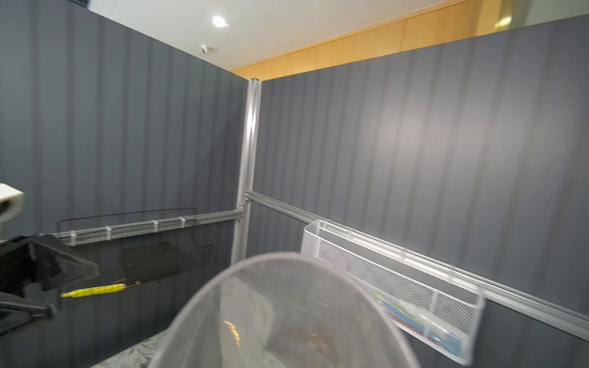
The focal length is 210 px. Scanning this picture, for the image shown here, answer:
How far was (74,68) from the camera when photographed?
526mm

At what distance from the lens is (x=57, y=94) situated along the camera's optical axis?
513mm

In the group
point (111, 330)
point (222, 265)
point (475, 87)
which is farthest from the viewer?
point (222, 265)

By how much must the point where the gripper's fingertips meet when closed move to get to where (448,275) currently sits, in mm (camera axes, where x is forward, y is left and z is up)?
(366, -369, -151)

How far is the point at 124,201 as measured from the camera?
2.125 ft

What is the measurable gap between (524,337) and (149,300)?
1026 millimetres

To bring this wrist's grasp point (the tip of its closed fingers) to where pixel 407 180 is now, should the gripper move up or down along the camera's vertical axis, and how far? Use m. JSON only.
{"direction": "up", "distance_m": 0.047}

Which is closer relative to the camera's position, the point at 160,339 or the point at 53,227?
the point at 53,227

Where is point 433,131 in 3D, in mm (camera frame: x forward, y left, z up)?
(492, -359, 108)

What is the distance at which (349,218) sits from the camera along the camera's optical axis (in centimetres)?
64.2

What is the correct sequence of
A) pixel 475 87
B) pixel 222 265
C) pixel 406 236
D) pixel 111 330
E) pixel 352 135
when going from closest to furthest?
pixel 475 87, pixel 406 236, pixel 352 135, pixel 111 330, pixel 222 265

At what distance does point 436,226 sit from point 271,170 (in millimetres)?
590

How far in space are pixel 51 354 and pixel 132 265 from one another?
12.16 inches

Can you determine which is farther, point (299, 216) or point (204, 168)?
point (204, 168)

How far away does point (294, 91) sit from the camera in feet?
2.59

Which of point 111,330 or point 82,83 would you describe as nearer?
point 82,83

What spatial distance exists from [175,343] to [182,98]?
2.627 feet

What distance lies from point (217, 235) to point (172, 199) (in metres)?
0.26

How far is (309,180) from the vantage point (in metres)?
0.75

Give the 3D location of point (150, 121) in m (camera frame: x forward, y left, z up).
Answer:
(0.665, 0.429, 0.174)

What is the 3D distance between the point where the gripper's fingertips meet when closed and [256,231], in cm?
88.3

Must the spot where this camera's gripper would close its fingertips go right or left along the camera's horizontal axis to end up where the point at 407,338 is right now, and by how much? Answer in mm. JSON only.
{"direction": "right", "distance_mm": 40}

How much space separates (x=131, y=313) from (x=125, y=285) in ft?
0.81

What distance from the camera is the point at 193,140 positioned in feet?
2.54

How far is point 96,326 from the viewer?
25.55 inches

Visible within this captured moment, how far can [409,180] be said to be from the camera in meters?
0.53

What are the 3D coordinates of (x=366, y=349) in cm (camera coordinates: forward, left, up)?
(8.8, -3.6, -6.8)
